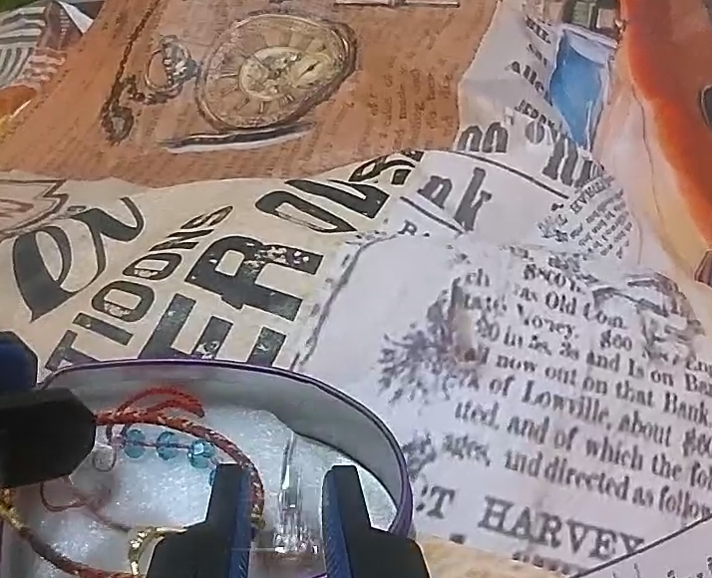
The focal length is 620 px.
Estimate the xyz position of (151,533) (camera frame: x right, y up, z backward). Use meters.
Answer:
(-0.048, -0.058, -0.132)

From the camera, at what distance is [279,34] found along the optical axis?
0.481 metres

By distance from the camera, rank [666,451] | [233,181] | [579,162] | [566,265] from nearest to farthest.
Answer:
[666,451]
[566,265]
[233,181]
[579,162]

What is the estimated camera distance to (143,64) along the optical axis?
0.470 m

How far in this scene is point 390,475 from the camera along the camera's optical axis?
0.135 metres

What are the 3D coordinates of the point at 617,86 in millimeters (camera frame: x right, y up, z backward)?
(221, 170, -463)

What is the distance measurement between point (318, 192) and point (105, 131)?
0.281m

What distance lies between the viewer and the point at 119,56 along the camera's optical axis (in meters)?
0.499

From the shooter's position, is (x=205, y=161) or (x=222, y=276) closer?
(x=222, y=276)

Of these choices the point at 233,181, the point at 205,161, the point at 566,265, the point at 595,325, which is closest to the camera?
the point at 595,325

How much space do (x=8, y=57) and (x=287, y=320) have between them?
0.918 metres

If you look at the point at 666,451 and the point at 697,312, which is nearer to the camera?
the point at 666,451

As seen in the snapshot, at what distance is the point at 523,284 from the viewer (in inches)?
8.41

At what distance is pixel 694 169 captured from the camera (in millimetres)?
419

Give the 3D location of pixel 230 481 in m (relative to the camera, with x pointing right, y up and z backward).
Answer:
(-0.023, -0.037, -0.111)

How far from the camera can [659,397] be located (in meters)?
0.180

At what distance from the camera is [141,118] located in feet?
1.476

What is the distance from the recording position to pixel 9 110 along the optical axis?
2.480 feet

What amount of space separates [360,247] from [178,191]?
0.405 ft

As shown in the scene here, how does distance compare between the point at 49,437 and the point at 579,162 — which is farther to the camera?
the point at 579,162

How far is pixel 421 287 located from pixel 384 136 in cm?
19.7

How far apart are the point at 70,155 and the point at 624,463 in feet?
1.476

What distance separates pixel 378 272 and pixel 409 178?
0.094 metres
